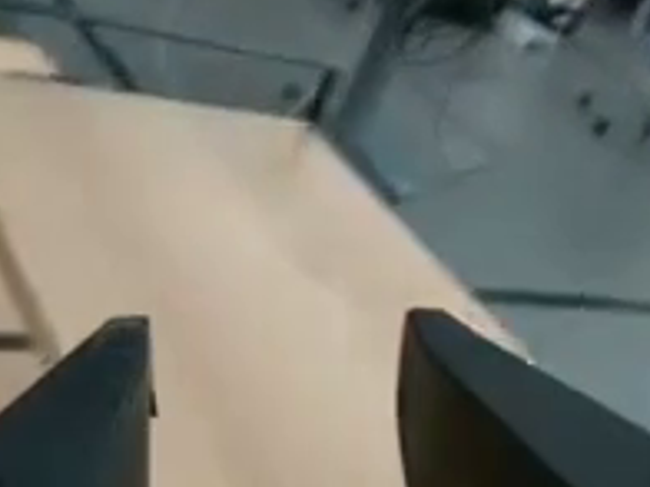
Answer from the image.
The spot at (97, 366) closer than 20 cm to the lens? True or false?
True

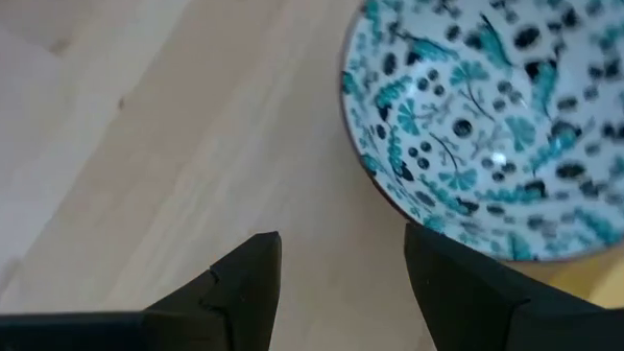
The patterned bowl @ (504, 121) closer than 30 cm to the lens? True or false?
True

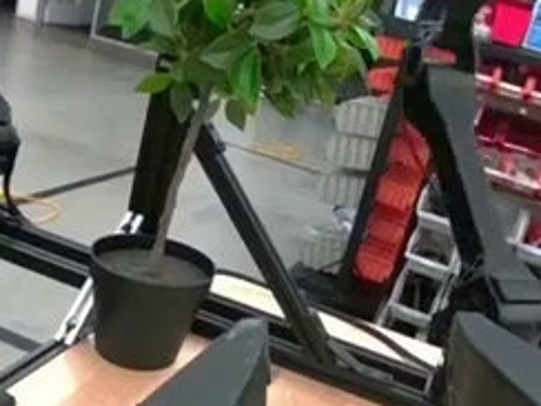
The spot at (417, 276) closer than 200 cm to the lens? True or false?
False

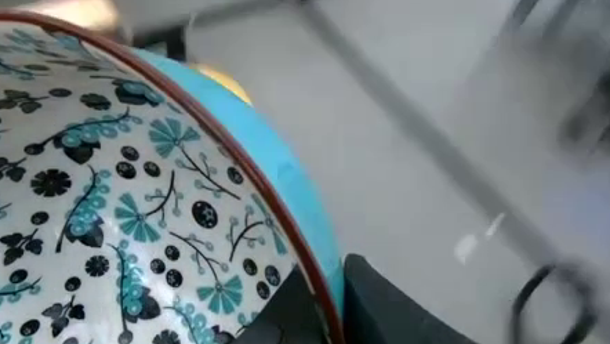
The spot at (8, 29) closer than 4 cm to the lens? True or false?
False

